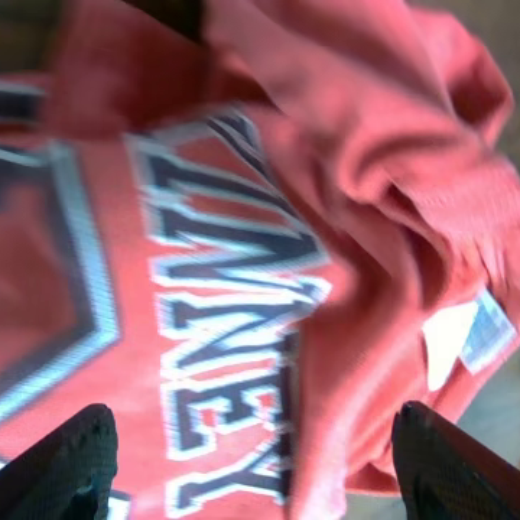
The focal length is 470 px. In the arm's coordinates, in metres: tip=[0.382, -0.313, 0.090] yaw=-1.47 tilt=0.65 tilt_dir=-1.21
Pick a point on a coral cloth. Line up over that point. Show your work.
Coral cloth: pixel (205, 221)
Spot straight below the gripper: (180, 365)
Gap right in the image ≈ 0.009 m
Gap up in the image ≈ 0.036 m
Image right, in the arm's axes = (cos(yaw), sin(yaw)) = (cos(-1.47), sin(-1.47)) = (0.101, -0.995)
Image up, in the arm's axes = (-sin(yaw), cos(yaw)) = (0.995, 0.101)
Move = gap right · image right + gap up · image up = 0.009 · (0.101, -0.995) + 0.036 · (0.995, 0.101) = (0.037, -0.005) m
Target = tip + move = (0.382, -0.313) + (0.037, -0.005) = (0.419, -0.318) m
Length of the move = √(0.037² + (-0.005)²) = 0.037 m
Lined up before moving (within 0.02 m)? 0.037 ≥ 0.02, so no
